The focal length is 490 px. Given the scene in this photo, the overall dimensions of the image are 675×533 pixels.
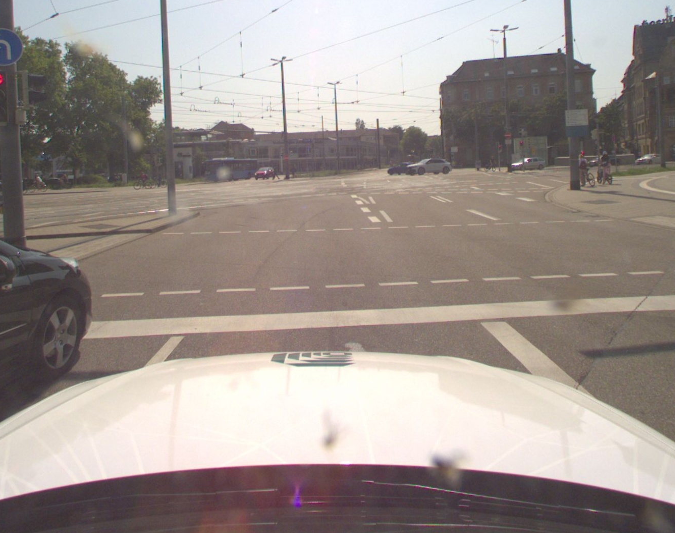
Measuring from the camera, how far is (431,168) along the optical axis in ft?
167

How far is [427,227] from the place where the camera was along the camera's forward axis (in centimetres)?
1229

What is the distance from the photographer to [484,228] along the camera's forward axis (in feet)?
40.1

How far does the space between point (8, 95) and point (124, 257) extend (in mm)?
58672

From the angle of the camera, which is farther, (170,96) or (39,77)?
(170,96)

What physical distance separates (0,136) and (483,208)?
199ft

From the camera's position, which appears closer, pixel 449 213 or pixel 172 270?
pixel 172 270

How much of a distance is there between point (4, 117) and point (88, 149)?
1109 centimetres

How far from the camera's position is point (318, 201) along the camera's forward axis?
20.7 meters

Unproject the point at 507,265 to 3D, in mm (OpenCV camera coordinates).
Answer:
(2516, -53, 7704)

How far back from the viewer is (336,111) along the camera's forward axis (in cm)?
7509

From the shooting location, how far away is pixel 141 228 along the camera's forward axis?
1185 cm

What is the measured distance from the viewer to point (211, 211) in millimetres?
17471

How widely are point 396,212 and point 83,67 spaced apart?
6342cm

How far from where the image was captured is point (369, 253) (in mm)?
8736

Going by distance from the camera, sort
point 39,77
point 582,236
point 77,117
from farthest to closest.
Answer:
point 77,117 → point 582,236 → point 39,77

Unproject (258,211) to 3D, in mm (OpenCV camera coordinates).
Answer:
(-2774, -1888, 17117)

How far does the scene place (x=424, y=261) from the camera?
806 cm

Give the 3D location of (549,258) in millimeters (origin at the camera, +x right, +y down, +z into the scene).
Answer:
(3355, -162, 8226)

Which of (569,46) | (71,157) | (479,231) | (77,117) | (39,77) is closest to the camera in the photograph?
(39,77)

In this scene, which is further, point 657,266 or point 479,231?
point 479,231

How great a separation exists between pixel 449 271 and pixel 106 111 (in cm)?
6941

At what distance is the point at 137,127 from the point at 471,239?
70.0 m
